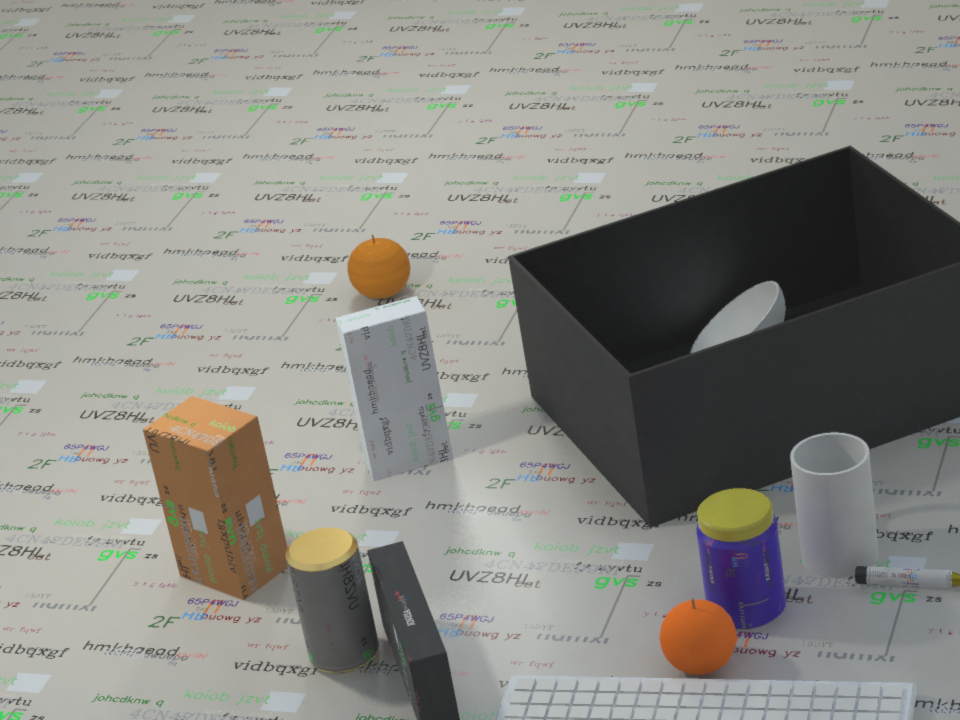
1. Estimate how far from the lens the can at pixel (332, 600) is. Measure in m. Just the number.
2.33
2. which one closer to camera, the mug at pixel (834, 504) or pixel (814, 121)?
mug at pixel (834, 504)
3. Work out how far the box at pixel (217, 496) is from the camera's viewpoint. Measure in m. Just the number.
2.44
